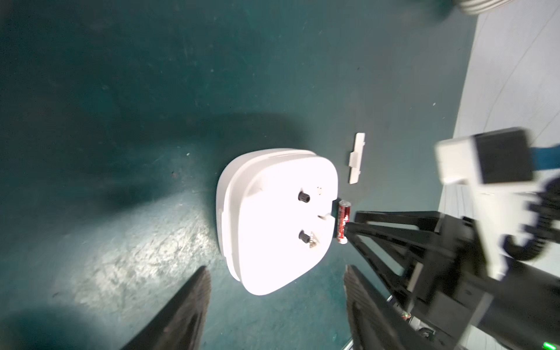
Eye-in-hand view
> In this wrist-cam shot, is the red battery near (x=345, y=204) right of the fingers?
yes
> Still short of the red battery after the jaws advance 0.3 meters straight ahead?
no
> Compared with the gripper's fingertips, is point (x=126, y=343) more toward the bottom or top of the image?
bottom
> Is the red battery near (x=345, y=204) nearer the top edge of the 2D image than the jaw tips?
yes
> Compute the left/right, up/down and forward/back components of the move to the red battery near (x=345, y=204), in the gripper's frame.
right by 0.076 meters / down by 0.045 meters / forward by 0.118 meters
